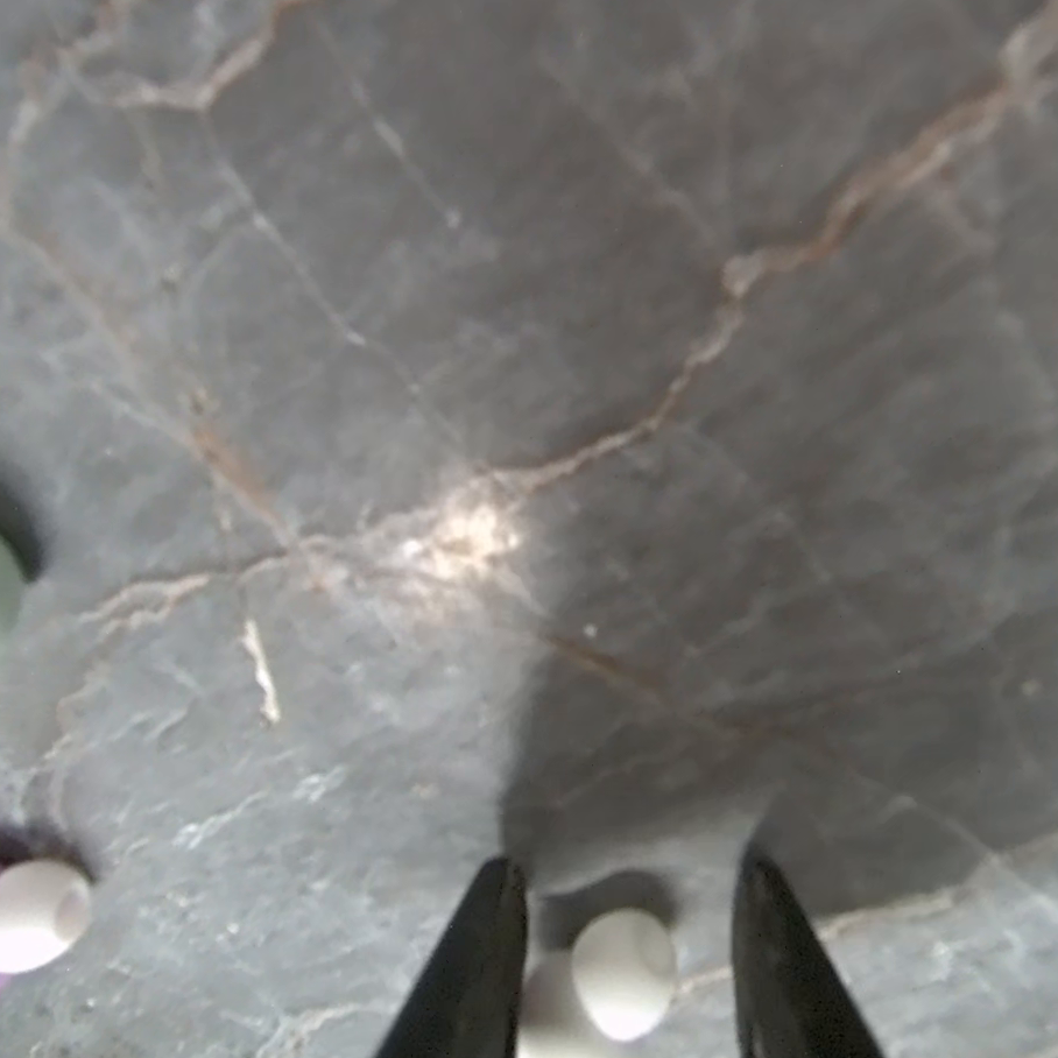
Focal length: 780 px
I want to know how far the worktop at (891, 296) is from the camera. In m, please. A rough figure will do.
0.06 metres.

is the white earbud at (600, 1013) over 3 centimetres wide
No.

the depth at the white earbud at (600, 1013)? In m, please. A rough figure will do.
0.09 metres.

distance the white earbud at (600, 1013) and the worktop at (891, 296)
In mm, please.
85 millimetres.

